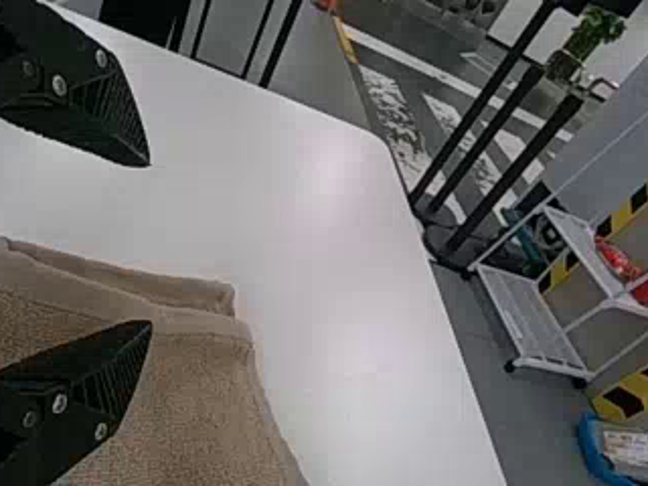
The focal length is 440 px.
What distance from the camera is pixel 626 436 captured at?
5.287 ft

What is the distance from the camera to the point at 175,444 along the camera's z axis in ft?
0.824

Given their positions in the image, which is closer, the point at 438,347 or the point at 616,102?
the point at 438,347

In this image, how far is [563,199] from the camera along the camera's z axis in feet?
7.399

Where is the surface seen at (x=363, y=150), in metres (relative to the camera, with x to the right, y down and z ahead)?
(0.058, -0.138, 0.659)

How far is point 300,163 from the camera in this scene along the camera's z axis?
0.549m

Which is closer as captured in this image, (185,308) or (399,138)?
(185,308)

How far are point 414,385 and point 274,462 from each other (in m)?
0.145

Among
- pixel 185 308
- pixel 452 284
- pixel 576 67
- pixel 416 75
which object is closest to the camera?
pixel 185 308

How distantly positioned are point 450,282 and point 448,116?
2.536 m

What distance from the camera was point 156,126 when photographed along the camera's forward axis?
47.2cm

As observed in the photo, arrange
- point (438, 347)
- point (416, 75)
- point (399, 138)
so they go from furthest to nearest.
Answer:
1. point (416, 75)
2. point (399, 138)
3. point (438, 347)

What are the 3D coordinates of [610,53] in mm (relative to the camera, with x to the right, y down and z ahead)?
(4971, -3292, 7713)

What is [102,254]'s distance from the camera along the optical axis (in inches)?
12.80

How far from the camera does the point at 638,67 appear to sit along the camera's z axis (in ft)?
6.815

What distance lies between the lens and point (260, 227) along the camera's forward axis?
42.8 cm

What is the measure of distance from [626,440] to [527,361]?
0.402 metres

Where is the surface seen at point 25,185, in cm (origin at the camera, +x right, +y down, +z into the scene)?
(-23.7, -4.6, 33.9)

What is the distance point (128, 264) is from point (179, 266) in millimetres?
38

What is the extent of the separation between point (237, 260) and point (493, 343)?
1.741m

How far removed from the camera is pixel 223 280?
0.359 metres

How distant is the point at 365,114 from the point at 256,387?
121.89 inches

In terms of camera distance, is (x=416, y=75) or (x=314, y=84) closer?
(x=314, y=84)
